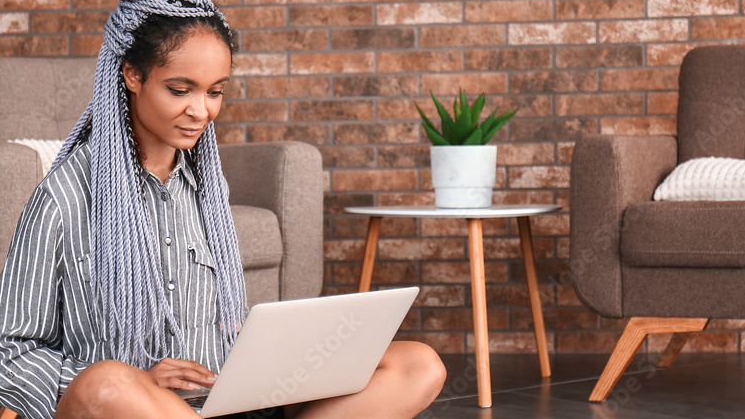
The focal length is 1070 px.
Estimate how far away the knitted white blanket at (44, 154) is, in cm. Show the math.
Opposite edges: (8, 142), (63, 142)
True span ≈ 13.3 cm
Apparent span = 63 - 8 = 55 px
Depth = focal length · true span / apparent span = 1070 · 13.3 / 55 = 258.7 cm
